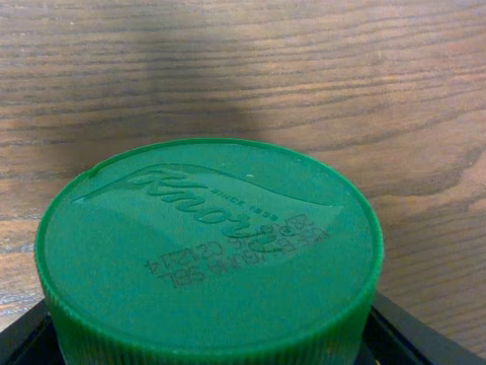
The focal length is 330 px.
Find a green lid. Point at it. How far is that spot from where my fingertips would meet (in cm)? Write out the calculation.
Where the fingertips would meet: at (199, 301), depth ≈ 9.5 cm
Green lid: at (209, 248), depth ≈ 5.9 cm
Ahead = object depth - fingertip depth = 5.9 - 9.5 = -3.6 cm
Right of the fingertips ≈ 0.2 cm
Down from the fingertips ≈ -2.3 cm
Total distance = sqrt(ahead^2 + right^2 + down^2) = sqrt((-3.6)^2 + 0.2^2 + (-2.3)^2) = 4.3 cm
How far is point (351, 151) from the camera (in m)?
0.183
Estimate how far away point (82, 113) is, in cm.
15.9
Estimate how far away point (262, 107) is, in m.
0.180
